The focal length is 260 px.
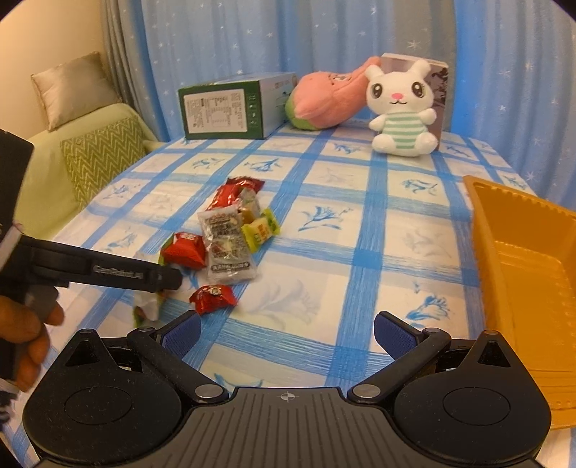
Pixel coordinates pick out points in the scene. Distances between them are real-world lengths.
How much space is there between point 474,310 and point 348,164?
29.8 cm

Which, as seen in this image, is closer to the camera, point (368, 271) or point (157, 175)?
point (368, 271)

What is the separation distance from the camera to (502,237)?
25.8cm

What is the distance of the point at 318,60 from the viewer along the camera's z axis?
681mm

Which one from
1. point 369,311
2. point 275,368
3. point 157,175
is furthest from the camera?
point 157,175

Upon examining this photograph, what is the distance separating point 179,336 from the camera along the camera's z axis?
10.0 centimetres

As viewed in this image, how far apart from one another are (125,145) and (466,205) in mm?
1288

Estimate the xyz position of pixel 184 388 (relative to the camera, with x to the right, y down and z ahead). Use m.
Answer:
(-0.025, 0.034, 0.057)

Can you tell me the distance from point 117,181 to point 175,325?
0.476m

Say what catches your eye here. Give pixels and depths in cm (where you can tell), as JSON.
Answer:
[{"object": "white rabbit plush", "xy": [400, 108], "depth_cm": 38.8}, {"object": "green box", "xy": [230, 108], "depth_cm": 49.8}, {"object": "small red packet", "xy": [214, 297], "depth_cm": 21.9}, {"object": "orange tray", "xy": [518, 273]}, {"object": "pink plush", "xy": [324, 100], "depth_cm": 48.3}, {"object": "yellow-green candy", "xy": [260, 229], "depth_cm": 27.7}]

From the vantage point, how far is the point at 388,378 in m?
0.062

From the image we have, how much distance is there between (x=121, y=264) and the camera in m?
0.147

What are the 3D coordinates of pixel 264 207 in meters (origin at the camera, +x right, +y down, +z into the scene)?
(-0.028, -0.053, 0.339)

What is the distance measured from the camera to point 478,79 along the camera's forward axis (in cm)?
47.7

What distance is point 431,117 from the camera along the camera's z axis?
379mm

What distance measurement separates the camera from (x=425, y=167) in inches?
16.09

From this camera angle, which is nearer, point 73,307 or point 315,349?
point 315,349
